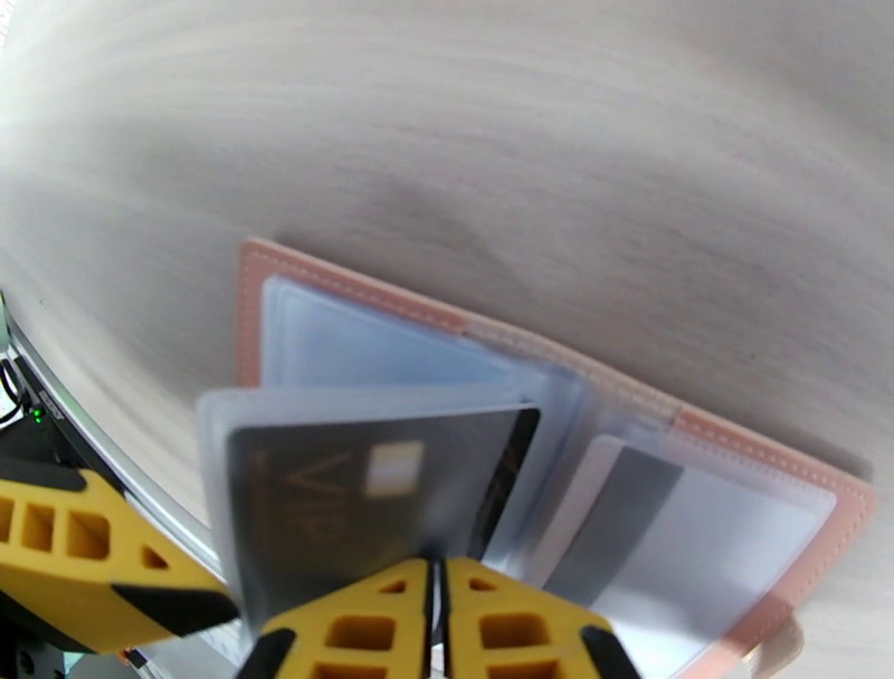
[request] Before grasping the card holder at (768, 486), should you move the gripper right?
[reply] Yes
